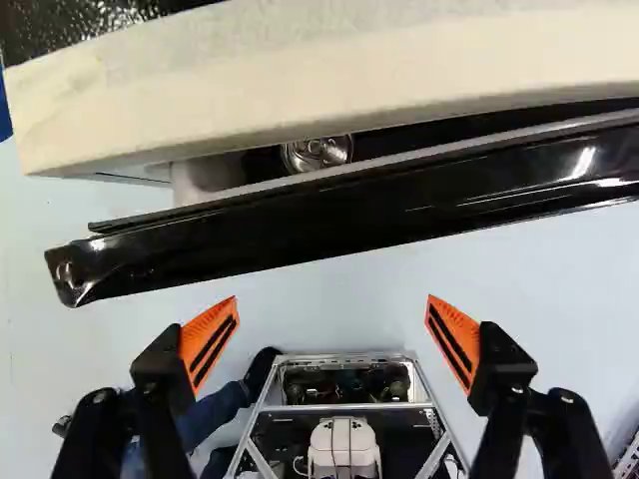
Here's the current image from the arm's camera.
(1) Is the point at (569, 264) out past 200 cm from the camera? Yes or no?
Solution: no
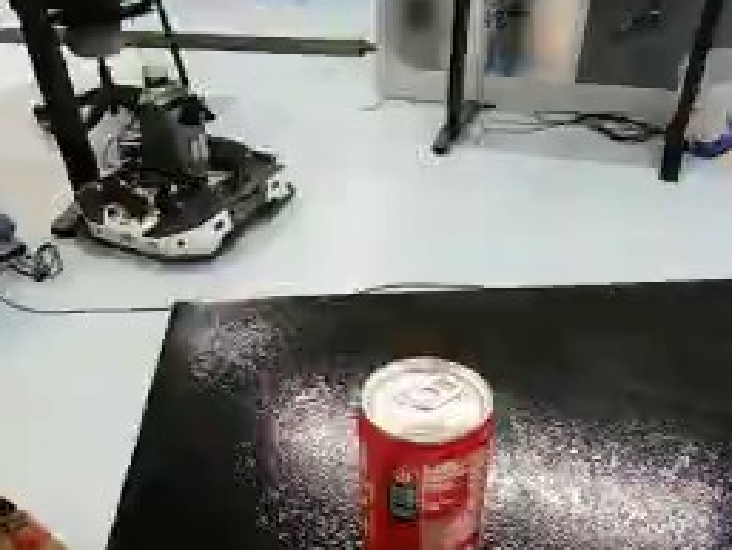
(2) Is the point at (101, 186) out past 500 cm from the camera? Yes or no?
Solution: no
